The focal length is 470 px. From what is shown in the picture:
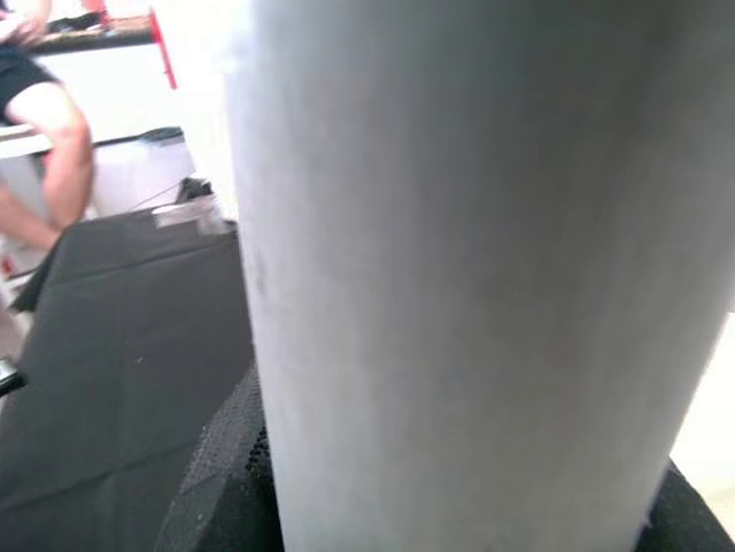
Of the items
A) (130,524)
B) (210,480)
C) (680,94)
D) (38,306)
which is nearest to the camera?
(680,94)

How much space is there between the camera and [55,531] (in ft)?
1.025

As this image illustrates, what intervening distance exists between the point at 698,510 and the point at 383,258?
0.059 meters

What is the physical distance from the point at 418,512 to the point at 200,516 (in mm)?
28

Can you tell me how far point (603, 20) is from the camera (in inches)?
1.63

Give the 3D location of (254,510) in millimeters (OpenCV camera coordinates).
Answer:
(-16, 33, 65)

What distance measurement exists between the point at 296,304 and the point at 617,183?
37mm

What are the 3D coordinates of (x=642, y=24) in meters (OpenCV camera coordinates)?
(0.025, -0.022, 0.042)

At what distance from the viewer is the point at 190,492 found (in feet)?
0.209

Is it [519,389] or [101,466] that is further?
[101,466]

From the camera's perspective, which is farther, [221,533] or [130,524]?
[130,524]

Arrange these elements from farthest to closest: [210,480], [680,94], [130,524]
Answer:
[130,524] > [210,480] > [680,94]

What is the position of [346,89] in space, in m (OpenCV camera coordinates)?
(-0.002, -0.018, 0.045)

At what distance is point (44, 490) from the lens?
1.109 feet

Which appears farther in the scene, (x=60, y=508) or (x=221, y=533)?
(x=60, y=508)

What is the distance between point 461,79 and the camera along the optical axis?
4.3 cm

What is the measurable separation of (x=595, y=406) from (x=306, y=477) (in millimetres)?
38

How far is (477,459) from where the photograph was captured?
56 millimetres

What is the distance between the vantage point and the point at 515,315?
0.049 metres

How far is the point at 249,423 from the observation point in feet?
0.233

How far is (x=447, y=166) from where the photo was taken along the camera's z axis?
0.045m

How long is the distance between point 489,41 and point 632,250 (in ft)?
0.081

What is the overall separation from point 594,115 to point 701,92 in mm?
10
